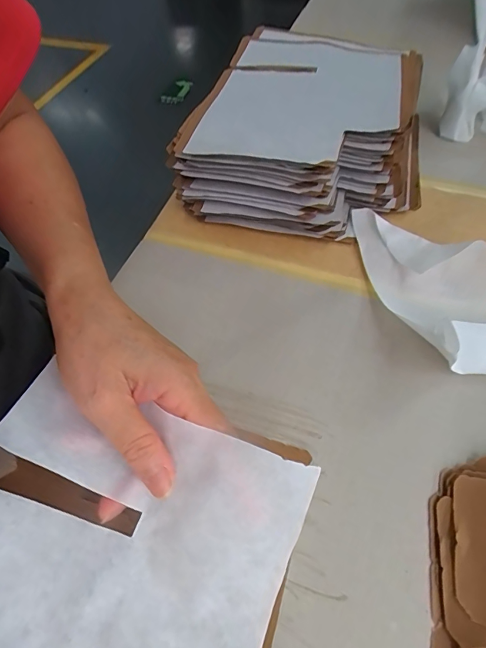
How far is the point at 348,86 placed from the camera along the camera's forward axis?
1.258 feet

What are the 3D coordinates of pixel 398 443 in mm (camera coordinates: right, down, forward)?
(108, 83, 266)

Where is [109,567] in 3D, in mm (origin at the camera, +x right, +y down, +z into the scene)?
(-70, 129, 201)

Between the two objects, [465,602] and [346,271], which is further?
[346,271]

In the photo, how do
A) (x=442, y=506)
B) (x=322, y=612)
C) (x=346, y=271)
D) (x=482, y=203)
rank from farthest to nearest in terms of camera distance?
(x=482, y=203) > (x=346, y=271) > (x=442, y=506) > (x=322, y=612)

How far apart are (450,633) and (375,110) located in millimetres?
378

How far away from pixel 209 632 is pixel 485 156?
53.1 cm

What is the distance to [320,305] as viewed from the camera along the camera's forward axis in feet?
1.092

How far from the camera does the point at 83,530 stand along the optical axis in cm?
20.6

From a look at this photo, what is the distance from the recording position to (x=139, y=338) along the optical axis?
0.692 ft

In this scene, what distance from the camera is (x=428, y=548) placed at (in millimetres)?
228

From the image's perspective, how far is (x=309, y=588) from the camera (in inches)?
8.67

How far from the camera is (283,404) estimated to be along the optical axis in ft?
0.918

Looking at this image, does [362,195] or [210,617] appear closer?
[210,617]

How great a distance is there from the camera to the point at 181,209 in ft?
1.282

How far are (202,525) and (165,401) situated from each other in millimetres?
68

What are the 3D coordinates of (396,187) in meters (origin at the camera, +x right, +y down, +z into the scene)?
(0.148, -0.131, 0.366)

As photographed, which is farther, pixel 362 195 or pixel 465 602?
pixel 362 195

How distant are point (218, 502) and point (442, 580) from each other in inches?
5.37

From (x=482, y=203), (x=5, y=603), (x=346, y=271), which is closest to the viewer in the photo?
(x=5, y=603)

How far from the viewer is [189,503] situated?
20.5cm

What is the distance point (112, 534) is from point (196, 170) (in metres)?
0.297
